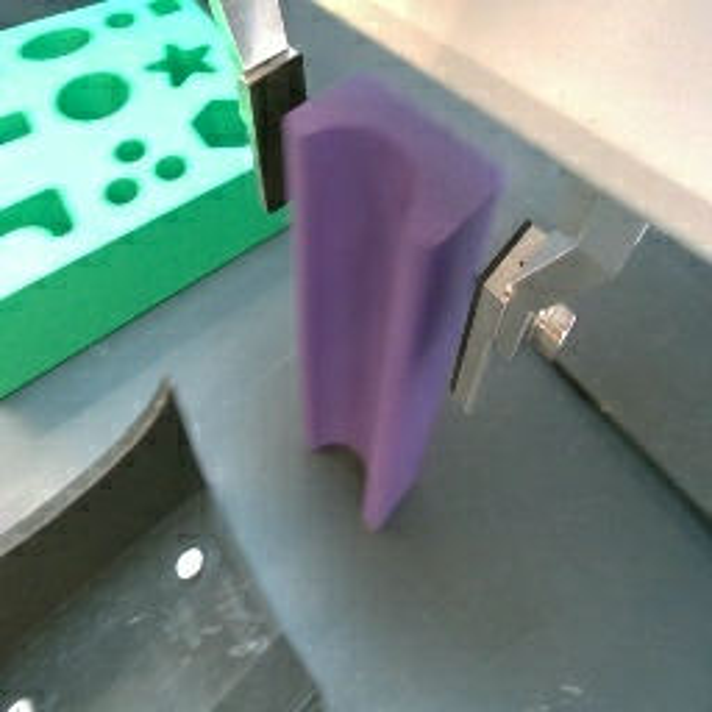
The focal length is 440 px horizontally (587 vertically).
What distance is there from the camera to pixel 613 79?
6.1cm

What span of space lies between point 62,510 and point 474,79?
180 millimetres

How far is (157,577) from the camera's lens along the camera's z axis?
8.06 inches

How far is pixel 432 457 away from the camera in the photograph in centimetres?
24.9

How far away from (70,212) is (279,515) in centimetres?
18.1

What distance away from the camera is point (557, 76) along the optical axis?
66 millimetres

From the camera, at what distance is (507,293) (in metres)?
0.109

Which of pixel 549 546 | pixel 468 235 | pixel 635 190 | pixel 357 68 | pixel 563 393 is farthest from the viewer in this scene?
pixel 357 68

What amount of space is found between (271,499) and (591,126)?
0.203m

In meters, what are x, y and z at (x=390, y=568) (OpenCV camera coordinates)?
(0.022, 0.081, 0.219)

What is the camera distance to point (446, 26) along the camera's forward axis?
75 mm

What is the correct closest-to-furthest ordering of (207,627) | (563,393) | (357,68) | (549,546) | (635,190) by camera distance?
(635,190) < (207,627) < (549,546) < (563,393) < (357,68)

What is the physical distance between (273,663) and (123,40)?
0.367m

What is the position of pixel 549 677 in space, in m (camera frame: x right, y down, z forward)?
(0.094, 0.112, 0.200)

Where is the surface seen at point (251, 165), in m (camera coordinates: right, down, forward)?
(-0.062, -0.093, 0.282)

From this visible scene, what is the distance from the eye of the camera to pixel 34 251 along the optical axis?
0.237 m

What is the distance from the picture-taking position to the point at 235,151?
0.287 metres

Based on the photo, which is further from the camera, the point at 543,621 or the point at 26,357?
the point at 26,357

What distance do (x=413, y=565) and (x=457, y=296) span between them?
0.415 feet

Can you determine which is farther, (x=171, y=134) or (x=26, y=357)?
(x=171, y=134)

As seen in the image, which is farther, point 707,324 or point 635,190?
point 707,324

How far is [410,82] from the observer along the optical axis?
0.341 meters

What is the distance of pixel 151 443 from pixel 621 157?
0.178 metres
